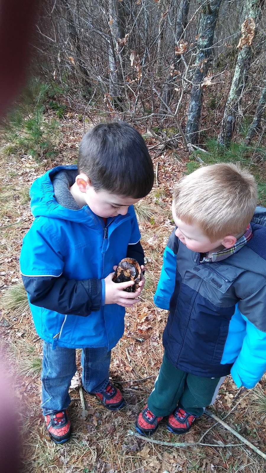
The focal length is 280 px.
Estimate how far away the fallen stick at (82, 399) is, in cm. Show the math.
Opposite edges: (80, 385), (84, 410)
Actual span ≈ 22.3 cm
Apparent span = √((84 − 80)² + (410 − 385)²) = 25 px
Depth = focal length × actual span / apparent span = 280 × 22.3 / 25 = 249.8 cm
